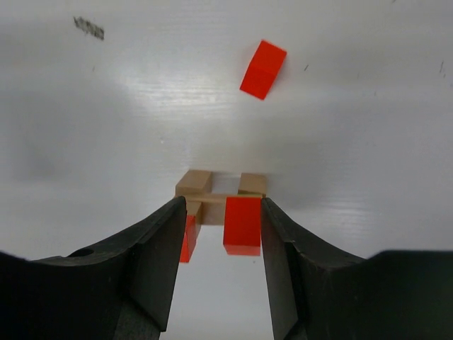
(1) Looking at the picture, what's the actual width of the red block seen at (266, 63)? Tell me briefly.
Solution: About 2.5 cm, judging by the image.
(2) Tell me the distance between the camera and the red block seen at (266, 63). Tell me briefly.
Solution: It's roughly 23.5 cm from the lens.
